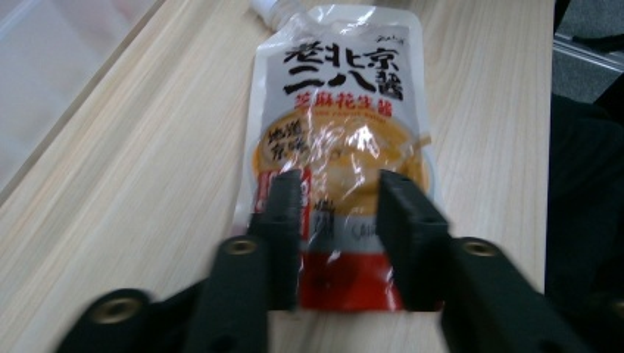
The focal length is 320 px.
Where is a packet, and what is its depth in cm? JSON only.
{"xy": [339, 125], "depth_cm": 13.8}
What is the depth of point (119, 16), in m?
0.16
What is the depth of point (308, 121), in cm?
13.8
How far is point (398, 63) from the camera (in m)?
0.17
